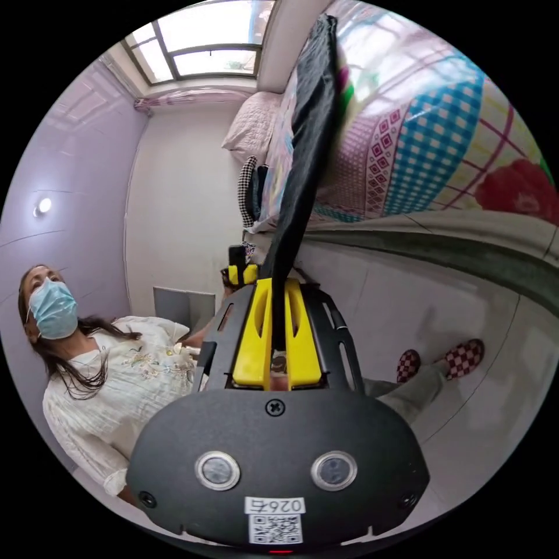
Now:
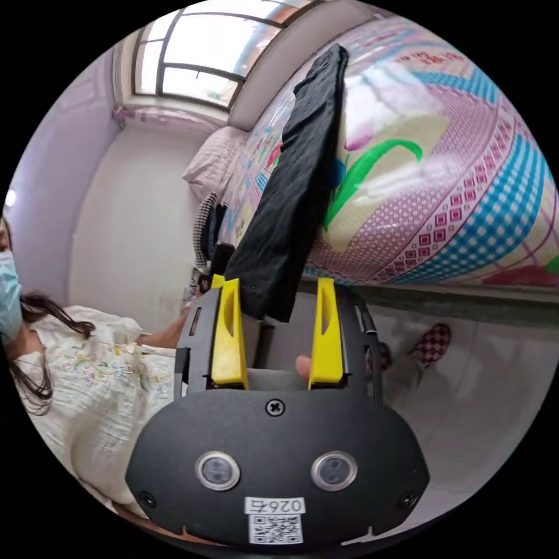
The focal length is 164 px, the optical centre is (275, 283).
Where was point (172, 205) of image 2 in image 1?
[217, 173]
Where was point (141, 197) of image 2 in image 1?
[186, 170]
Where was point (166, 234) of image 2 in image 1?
[215, 200]
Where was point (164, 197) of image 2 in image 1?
[208, 167]
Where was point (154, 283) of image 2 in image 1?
[207, 246]
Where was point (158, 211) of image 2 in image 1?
[204, 181]
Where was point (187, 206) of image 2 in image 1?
[232, 173]
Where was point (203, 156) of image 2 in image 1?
[239, 124]
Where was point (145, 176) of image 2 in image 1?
[187, 151]
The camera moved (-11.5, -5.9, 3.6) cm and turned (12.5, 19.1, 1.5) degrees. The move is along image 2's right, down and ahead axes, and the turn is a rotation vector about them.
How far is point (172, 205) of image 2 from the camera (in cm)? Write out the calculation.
Same point in image 1: (217, 173)
Lens distortion: too large to triangulate
Depth ≈ 194.3 cm
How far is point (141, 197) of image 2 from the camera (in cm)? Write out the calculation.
Same point in image 1: (186, 170)
Lens distortion: too large to triangulate
Depth ≈ 173.1 cm
